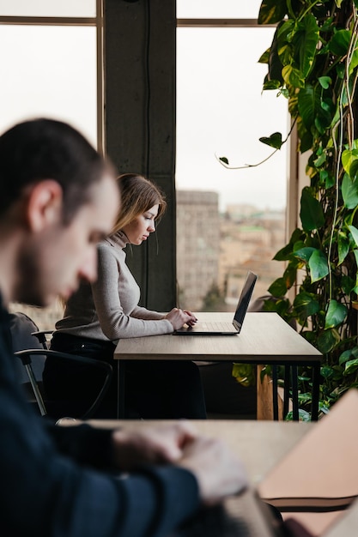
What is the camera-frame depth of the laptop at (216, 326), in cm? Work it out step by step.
Edges: (178, 335), (256, 274)
Physical span parallel to the image plane ≈ 41.9 cm
Span in pixels = √((256 − 178)² + (335 − 274)²) = 99 px
Focal length ≈ 690 px
Distance = focal length × physical span ÷ span in pixels = 690 × 41.9 ÷ 99 = 292.0 cm
